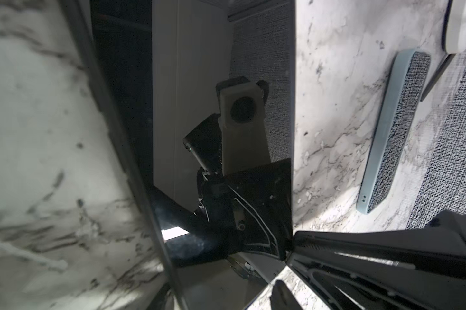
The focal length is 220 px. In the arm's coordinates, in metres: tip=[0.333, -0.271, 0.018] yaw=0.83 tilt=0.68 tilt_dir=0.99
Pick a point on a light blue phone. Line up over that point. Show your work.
Light blue phone: at (391, 129)
Where the gripper would land: (201, 276)
Offset right in the picture ≈ 0.197 m
Offset up in the picture ≈ 0.044 m
Picture right, in the arm's axes = (cos(yaw), sin(yaw)) = (cos(0.83), sin(0.83)) = (0.675, 0.738)
Picture up, in the arm's axes = (-sin(yaw), cos(yaw)) = (-0.738, 0.675)
Move = offset right * picture right + offset up * picture up = 0.197 * (0.675, 0.738) + 0.044 * (-0.738, 0.675) = (0.101, 0.175) m
New position = tip + move = (0.333, -0.271) + (0.101, 0.175) = (0.434, -0.096) m
Distance to move = sqrt(0.101^2 + 0.175^2) = 0.202 m
Lined up already (within 0.02 m)? 0.202 >= 0.02, so no
